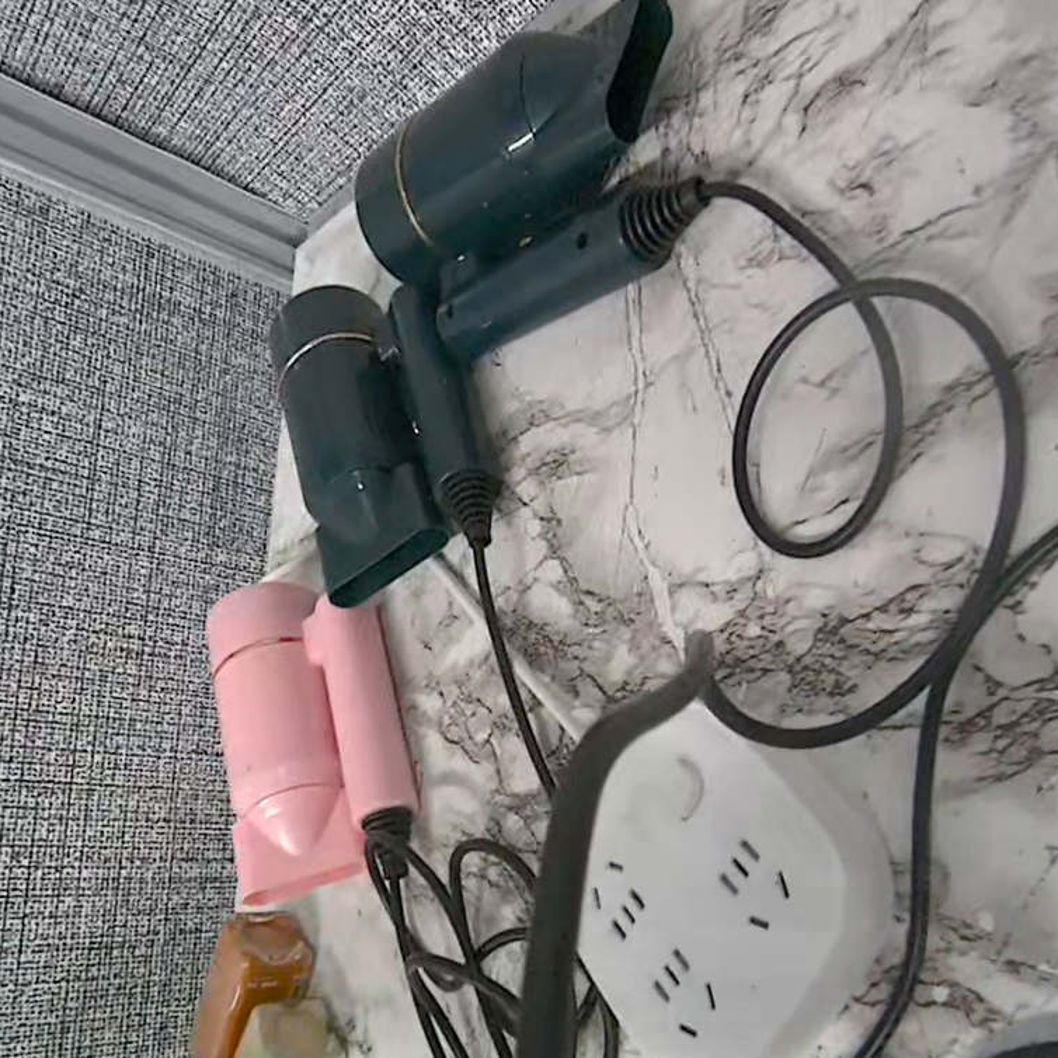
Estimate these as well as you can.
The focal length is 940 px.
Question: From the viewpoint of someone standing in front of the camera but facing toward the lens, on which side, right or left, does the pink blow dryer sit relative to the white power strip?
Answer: right

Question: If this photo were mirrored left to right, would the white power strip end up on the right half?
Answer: no

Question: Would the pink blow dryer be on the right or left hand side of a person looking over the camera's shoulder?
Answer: left

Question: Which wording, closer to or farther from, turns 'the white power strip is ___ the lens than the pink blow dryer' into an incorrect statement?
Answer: farther from

